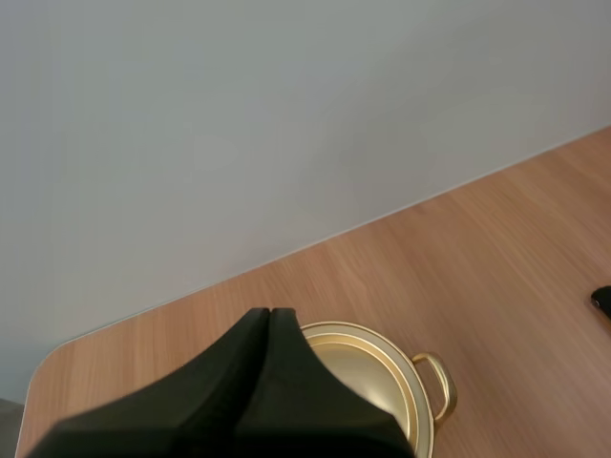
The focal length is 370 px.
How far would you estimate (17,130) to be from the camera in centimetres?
27.8

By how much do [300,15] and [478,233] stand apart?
1.074 feet

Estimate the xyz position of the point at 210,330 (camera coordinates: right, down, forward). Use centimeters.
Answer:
(-12.5, 12.6, 45.7)

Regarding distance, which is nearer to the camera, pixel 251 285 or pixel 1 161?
pixel 1 161

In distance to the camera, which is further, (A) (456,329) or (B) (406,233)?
(B) (406,233)

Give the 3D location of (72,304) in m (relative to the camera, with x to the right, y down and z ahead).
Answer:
(-0.288, 0.092, 0.441)

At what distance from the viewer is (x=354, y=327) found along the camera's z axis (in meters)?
0.350

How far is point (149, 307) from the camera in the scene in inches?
19.45

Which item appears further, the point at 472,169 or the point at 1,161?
the point at 472,169

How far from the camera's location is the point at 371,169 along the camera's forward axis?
1.429 feet

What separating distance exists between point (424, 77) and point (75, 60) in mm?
298

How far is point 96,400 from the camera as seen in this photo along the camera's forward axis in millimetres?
433

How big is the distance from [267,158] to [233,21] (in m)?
0.134

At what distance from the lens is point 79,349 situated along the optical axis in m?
0.480

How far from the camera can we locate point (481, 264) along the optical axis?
1.426 ft

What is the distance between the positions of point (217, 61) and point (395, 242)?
0.302 metres

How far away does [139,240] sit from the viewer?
0.401 meters
